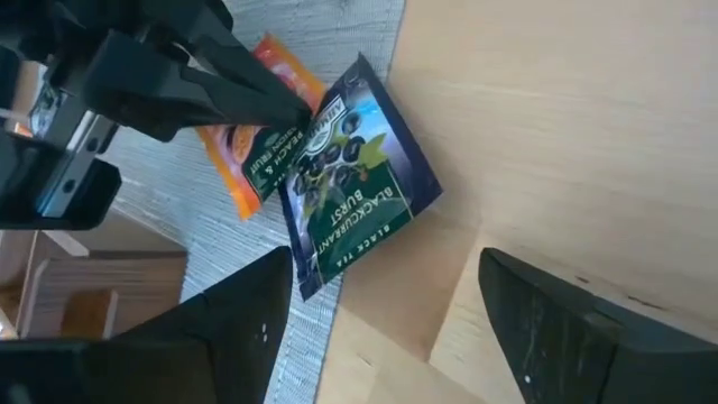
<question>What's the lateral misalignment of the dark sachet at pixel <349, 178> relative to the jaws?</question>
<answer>Left by 0.014 meters.</answer>
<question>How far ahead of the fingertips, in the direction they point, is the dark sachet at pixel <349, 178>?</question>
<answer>0.029 meters.</answer>
